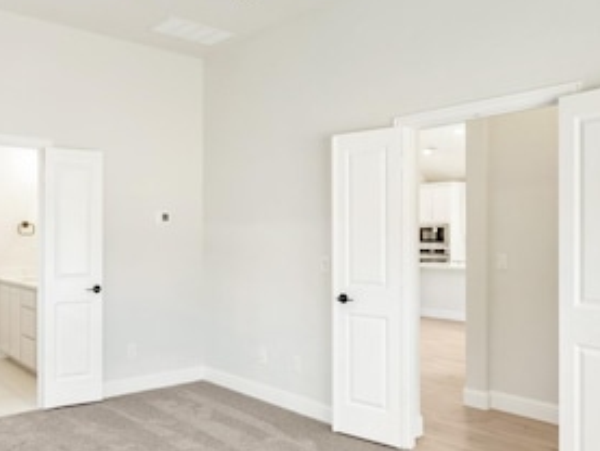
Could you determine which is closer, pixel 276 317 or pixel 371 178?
pixel 371 178

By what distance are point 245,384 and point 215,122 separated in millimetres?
2445

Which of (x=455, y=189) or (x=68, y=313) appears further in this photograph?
(x=455, y=189)

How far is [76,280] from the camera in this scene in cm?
496

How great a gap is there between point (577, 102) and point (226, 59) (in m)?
3.28

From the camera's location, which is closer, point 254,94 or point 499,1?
point 499,1

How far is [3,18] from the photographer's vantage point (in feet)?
15.0

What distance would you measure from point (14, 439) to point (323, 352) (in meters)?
2.35

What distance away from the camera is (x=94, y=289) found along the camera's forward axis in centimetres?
502

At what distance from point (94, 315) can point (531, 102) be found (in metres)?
3.67

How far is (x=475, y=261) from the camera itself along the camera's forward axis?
527cm

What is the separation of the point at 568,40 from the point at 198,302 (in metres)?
3.79

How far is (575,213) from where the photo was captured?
129 inches

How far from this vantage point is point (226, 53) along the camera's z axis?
562cm

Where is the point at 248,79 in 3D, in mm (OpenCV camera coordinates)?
(-492, -1300, 5417)

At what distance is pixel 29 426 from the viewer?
4322mm

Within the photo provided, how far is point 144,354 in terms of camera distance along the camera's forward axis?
5.43 metres

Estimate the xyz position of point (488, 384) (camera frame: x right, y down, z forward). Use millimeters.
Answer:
(1507, 1310, 5220)

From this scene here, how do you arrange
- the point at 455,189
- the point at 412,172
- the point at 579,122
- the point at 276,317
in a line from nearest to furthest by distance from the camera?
the point at 579,122 < the point at 412,172 < the point at 276,317 < the point at 455,189

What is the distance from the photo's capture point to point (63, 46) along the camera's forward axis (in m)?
4.95

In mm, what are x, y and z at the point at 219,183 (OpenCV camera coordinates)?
(-785, -397, 5707)

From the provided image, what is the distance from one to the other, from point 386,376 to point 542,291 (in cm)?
156

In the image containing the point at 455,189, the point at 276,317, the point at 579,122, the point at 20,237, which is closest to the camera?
the point at 579,122
